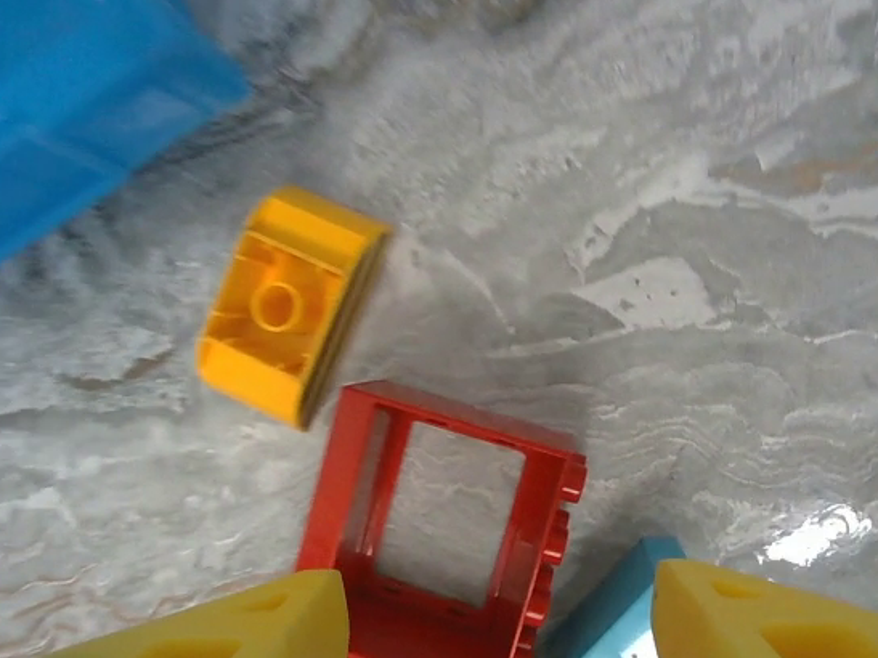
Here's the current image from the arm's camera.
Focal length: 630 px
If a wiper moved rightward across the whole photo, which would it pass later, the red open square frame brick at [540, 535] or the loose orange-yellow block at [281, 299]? the red open square frame brick
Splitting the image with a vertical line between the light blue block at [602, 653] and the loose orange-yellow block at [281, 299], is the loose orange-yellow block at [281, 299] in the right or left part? left
